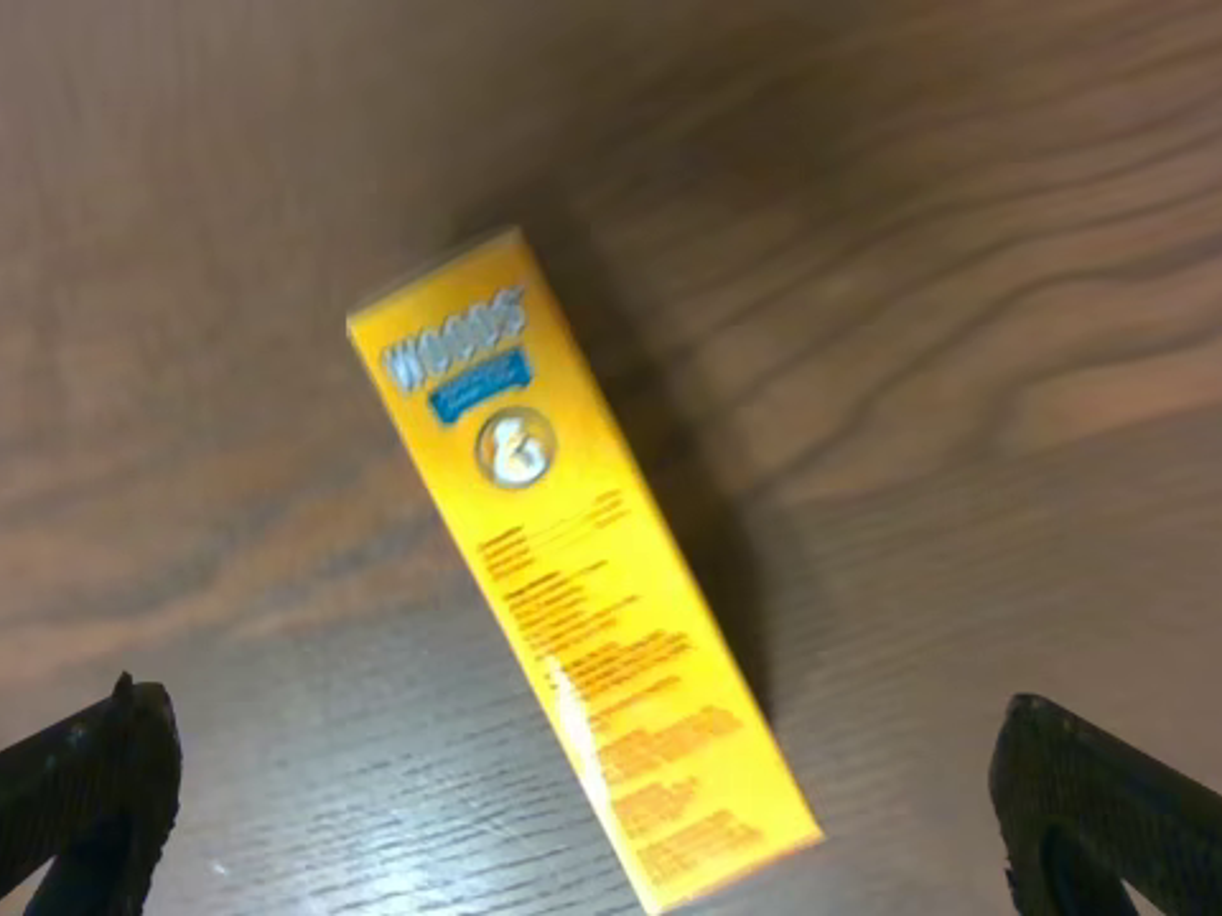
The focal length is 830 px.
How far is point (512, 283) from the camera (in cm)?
17.0
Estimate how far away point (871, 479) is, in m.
0.23
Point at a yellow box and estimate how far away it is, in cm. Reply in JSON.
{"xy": [479, 372], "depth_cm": 16.9}
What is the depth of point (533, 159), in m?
0.23
